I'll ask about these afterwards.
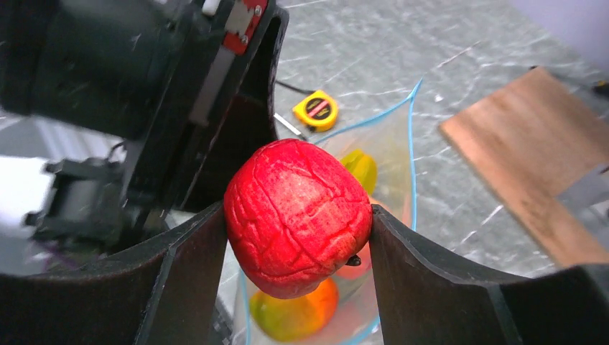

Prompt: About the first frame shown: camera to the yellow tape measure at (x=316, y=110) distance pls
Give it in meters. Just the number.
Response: 0.462

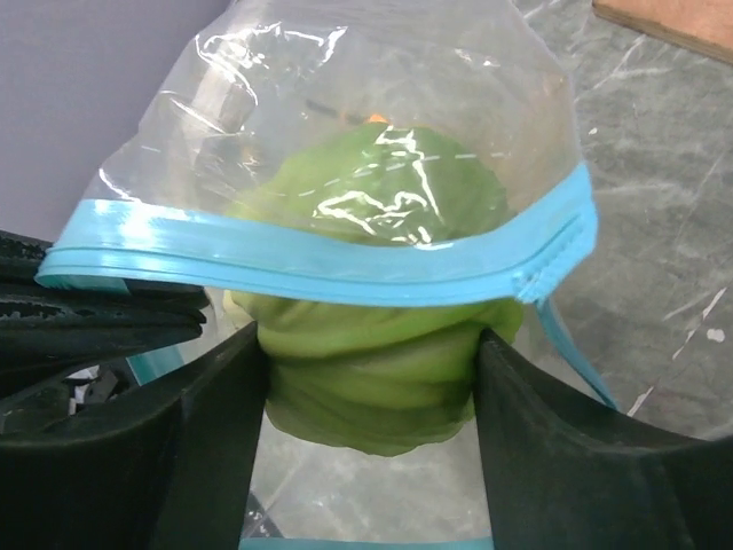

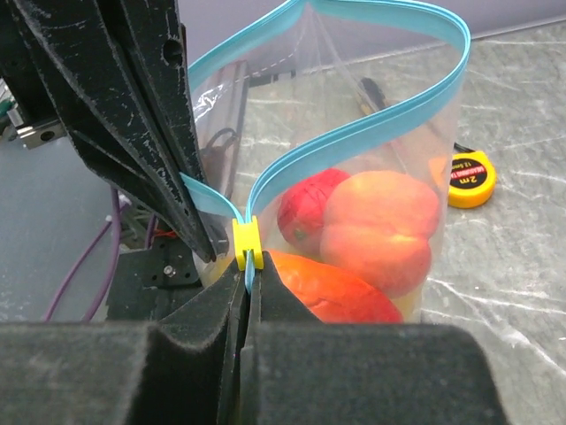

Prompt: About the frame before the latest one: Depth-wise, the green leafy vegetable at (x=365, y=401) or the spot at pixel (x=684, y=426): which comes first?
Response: green leafy vegetable at (x=365, y=401)

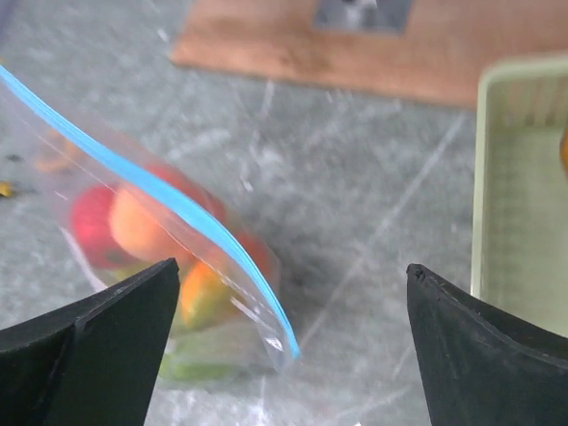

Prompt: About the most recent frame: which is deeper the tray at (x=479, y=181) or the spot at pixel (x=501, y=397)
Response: tray at (x=479, y=181)

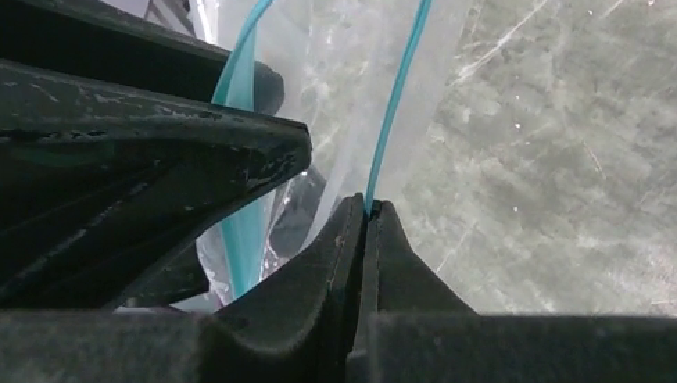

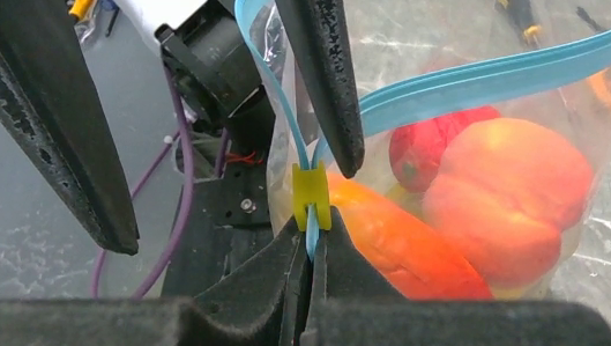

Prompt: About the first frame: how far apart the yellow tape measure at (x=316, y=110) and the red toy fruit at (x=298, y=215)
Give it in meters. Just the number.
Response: 0.364

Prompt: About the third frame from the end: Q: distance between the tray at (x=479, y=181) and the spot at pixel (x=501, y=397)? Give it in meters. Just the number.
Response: 0.214

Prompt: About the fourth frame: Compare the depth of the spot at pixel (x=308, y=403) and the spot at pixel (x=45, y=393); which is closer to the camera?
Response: spot at pixel (x=45, y=393)

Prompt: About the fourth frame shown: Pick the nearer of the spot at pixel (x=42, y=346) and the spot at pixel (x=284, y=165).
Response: spot at pixel (x=42, y=346)

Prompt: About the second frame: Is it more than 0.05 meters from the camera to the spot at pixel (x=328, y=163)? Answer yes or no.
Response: Yes.

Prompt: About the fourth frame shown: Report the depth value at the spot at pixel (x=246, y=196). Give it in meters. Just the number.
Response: 0.428

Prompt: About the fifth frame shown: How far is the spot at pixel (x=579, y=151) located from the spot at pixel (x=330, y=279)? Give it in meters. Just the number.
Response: 0.231

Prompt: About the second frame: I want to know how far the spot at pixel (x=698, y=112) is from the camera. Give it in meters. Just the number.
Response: 0.249

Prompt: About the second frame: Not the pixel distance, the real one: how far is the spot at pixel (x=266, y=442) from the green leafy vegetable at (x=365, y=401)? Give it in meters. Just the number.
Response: 0.256

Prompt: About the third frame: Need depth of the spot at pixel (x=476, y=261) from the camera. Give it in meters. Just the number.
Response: 0.350

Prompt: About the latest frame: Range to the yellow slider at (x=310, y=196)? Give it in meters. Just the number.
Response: 0.118

